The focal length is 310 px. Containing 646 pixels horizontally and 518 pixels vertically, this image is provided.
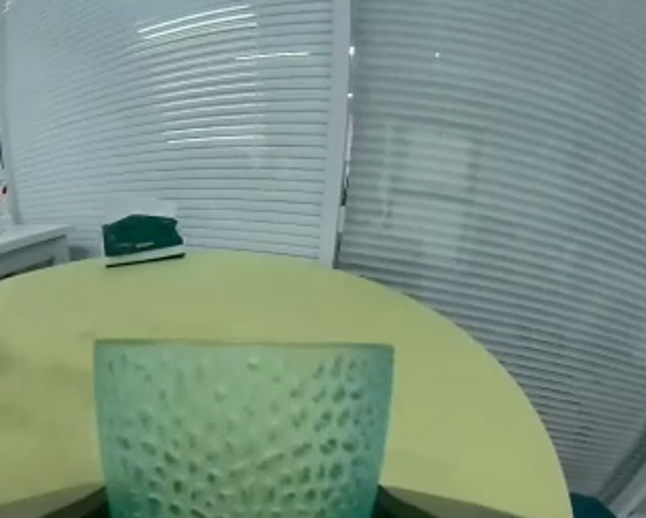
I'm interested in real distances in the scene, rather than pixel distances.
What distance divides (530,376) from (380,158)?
559 mm

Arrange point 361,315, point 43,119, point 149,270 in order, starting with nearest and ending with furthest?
point 361,315
point 149,270
point 43,119

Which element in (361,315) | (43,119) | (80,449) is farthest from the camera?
(43,119)

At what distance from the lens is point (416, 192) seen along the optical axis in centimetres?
58.8

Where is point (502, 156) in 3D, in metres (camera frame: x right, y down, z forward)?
(0.325, -0.193, 0.549)

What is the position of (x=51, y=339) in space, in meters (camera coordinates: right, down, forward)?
(-0.270, 0.069, 0.224)

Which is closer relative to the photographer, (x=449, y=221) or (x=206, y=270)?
(x=206, y=270)

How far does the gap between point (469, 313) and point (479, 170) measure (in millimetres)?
271

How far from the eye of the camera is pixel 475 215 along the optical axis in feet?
1.898

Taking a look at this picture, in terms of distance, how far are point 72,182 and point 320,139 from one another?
26.93 inches

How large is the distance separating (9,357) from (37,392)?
0.274 feet

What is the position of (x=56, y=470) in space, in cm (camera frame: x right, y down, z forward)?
(-14.2, 11.0, 9.8)

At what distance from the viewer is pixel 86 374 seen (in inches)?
7.24

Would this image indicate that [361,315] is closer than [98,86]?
Yes

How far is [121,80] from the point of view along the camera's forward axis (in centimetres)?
61.4

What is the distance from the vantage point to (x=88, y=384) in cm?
17.3

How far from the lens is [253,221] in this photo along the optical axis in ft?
2.152

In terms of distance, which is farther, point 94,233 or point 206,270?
point 94,233

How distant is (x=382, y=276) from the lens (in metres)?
0.630

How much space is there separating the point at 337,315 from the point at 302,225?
32.8cm

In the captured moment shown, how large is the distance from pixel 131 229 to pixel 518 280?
75.0 cm

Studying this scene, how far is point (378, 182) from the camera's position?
595 millimetres

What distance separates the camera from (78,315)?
282 mm
